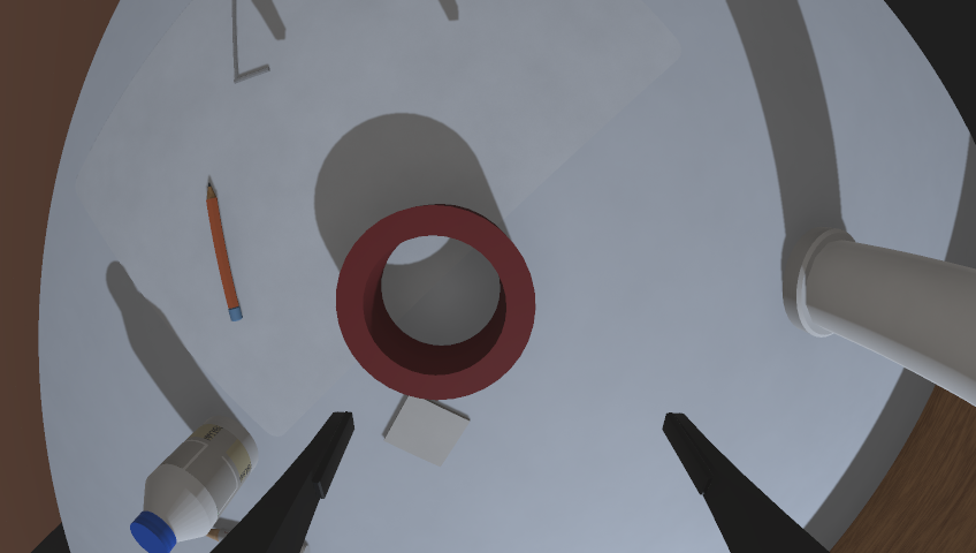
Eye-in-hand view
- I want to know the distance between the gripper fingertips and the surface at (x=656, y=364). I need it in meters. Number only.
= 0.197
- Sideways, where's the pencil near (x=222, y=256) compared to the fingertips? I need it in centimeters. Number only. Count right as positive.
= -18.7
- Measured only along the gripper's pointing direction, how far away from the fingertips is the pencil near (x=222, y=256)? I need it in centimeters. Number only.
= 13.7
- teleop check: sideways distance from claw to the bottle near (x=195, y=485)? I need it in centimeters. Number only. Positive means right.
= -19.6
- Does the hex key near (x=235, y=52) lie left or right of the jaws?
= left
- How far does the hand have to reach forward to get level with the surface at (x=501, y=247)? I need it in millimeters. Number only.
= 104
